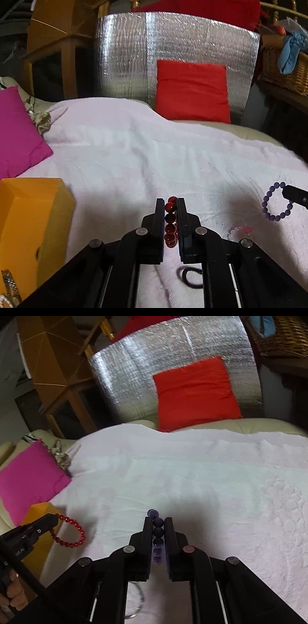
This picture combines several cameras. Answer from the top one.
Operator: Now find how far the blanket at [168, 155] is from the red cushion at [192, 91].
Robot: About 48.2 cm.
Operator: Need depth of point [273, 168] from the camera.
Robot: About 32.8 cm.
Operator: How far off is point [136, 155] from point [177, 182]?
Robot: About 13.1 cm.
